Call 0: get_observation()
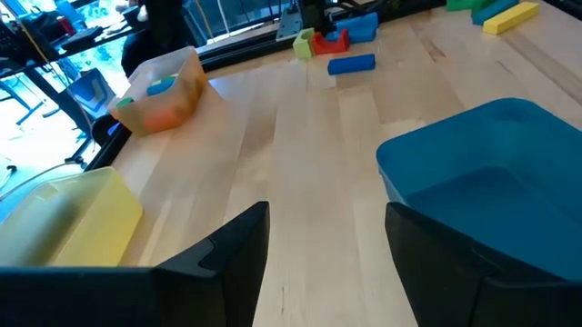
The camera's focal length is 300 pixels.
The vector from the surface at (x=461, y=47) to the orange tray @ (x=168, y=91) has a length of 44.9 cm.
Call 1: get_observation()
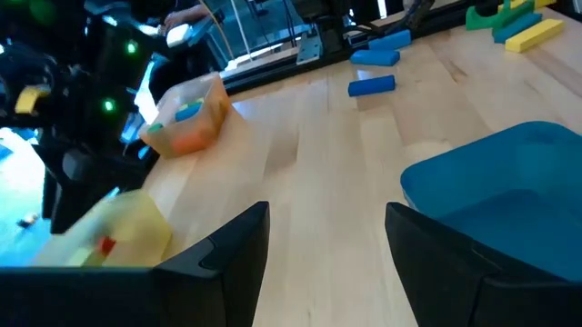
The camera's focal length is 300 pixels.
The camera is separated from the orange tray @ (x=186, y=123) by 49.3 cm.
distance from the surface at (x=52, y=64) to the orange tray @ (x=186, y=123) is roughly 25.7 cm
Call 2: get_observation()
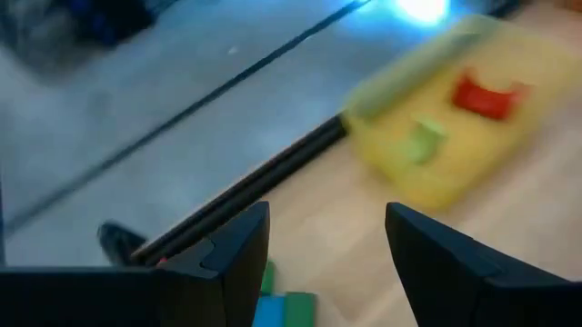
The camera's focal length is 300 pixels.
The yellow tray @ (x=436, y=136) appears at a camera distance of 28.1 cm.
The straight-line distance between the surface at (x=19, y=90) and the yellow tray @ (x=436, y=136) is 278.6 cm.
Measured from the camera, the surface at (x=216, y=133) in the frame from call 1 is 54.3 cm away.
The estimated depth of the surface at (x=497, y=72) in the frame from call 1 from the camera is 40.4 cm.
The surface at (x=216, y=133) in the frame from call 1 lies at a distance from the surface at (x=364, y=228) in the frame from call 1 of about 34.9 cm.
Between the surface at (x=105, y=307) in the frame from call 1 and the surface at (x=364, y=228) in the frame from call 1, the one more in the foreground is the surface at (x=105, y=307) in the frame from call 1.
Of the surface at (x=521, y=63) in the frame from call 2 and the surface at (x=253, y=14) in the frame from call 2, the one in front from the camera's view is the surface at (x=521, y=63) in the frame from call 2.
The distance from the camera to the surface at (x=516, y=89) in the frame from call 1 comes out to 36.5 cm.
